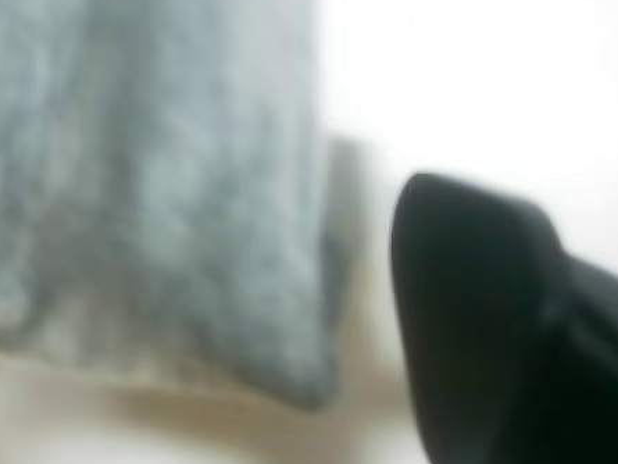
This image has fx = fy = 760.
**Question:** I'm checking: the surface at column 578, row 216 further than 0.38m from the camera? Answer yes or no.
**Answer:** No.

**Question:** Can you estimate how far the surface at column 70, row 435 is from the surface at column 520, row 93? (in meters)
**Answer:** ~0.107m.

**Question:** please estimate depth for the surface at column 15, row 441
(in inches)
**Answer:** ~5.6in.

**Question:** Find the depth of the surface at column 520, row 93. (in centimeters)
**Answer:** ~15.0cm.

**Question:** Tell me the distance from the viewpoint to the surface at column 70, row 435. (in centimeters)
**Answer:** ~14.4cm.

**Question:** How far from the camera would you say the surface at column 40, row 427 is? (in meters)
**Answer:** ~0.143m.

